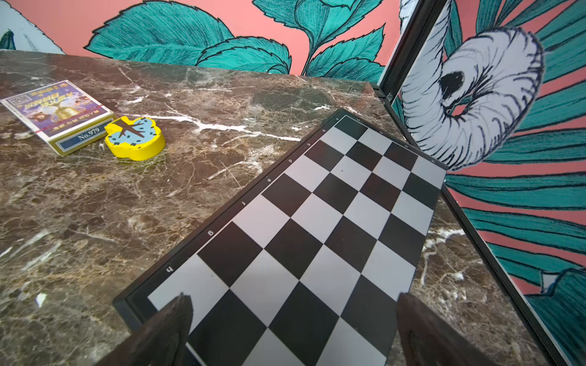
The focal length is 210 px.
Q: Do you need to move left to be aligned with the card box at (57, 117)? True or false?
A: True
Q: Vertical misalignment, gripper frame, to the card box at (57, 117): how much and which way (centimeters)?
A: 5.6 cm up
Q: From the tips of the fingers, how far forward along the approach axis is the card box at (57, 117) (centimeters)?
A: 14.6 cm
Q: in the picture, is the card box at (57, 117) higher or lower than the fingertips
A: Higher
